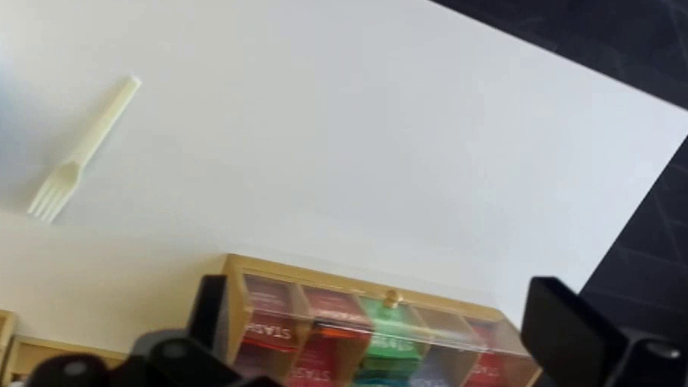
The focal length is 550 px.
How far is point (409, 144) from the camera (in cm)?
54.2
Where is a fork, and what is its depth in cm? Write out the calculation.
Position in the image: (87, 145)
Endpoints: (37, 218), (137, 78)
Span in the image = sqrt((137 - 37)**2 + (218 - 78)**2) = 172 px
Physical span ~ 15.4 cm
Depth = focal length * physical span / span in the image = 550 * 15.4 / 172 = 49.2 cm
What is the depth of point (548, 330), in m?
0.147
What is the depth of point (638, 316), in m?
2.038
